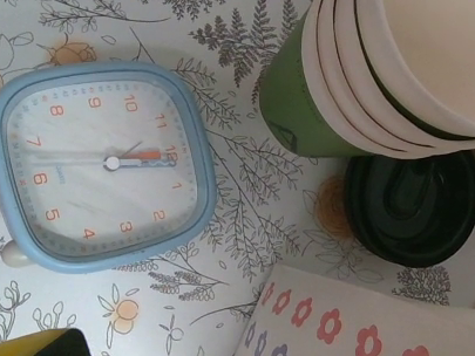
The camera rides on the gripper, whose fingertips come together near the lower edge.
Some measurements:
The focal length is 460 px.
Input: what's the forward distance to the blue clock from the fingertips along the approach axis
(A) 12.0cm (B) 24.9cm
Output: A
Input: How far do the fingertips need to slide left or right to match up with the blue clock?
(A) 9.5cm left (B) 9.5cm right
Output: A
